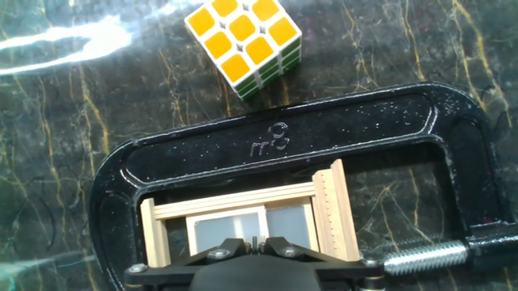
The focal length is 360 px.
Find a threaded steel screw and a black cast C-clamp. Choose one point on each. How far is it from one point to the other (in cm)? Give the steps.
Threaded steel screw: at (425, 257), depth ≈ 24.2 cm
Black cast C-clamp: at (340, 121), depth ≈ 26.1 cm
Gap in the image plane ≈ 10.4 cm
Depth gap = 26.1 - 24.2 = 1.9 cm
Straight-line distance = √(gap in the image plane² + depth gap²) = √(10.4² + 1.9²) = 10.6 cm
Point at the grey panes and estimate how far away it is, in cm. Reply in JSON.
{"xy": [227, 231], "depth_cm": 26.5}
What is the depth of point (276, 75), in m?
0.268
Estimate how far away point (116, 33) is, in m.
0.293
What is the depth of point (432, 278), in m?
0.260
